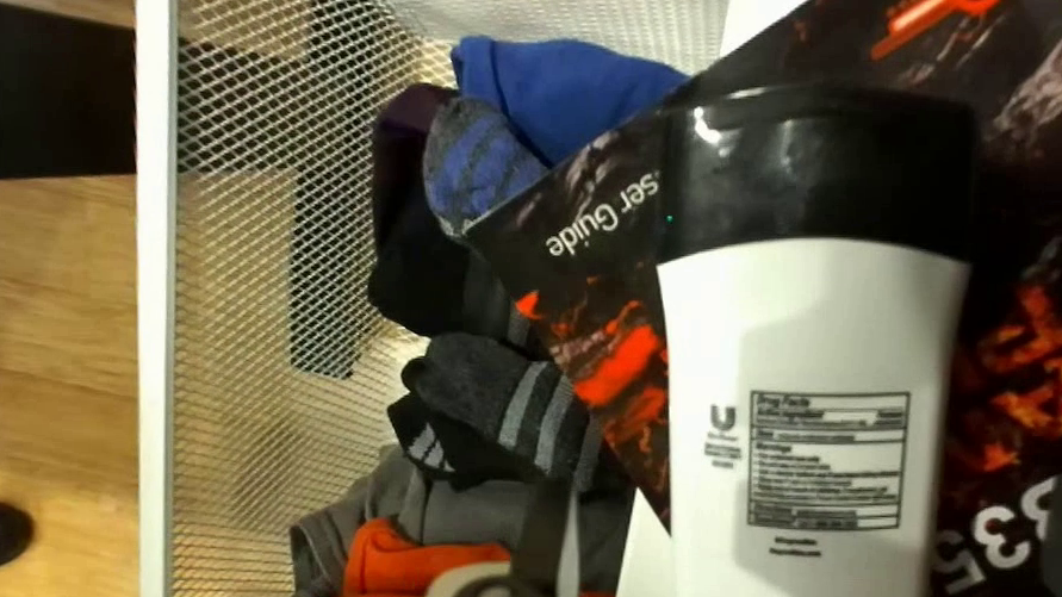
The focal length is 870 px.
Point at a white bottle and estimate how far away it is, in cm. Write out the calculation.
Location: (809, 356)
Edges: (669, 392), (946, 402)
Span in pixels = sqrt((946 - 669)^2 + (402 - 392)^2) = 277 px
Physical span: about 6.2 cm
Distance = focal length * physical span / span in pixels = 870 * 6.2 / 277 = 19.5 cm
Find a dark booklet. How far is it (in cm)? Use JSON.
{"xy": [1054, 347], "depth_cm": 20.8}
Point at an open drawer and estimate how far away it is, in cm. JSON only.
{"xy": [156, 369], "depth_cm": 32.4}
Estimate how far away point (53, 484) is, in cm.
142.6
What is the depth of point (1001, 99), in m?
0.19
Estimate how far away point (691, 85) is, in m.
0.20
